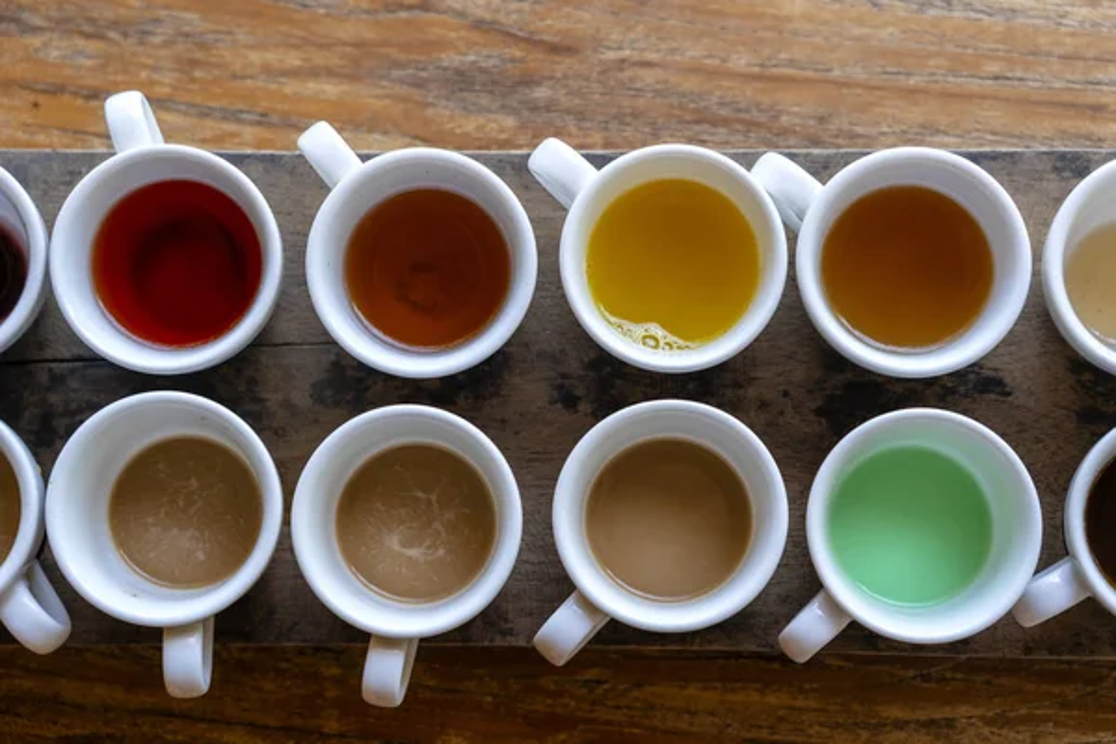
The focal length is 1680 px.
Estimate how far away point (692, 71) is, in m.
0.575
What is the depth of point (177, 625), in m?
0.483
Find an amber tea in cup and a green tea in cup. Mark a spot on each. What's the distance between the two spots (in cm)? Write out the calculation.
Amber tea in cup: pixel (906, 268), depth ≈ 52.5 cm
Green tea in cup: pixel (910, 525), depth ≈ 51.5 cm
Offset across the image ≈ 7.9 cm
Depth offset = 52.5 − 51.5 = 1.0 cm
Distance = √(offset across the image² + depth offset²) = √(7.9² + 1.0²) = 8.0 cm
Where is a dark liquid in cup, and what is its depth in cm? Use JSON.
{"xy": [177, 263], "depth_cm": 52.7}
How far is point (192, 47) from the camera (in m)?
0.579
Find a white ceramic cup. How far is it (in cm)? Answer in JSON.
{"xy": [99, 549], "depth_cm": 50.7}
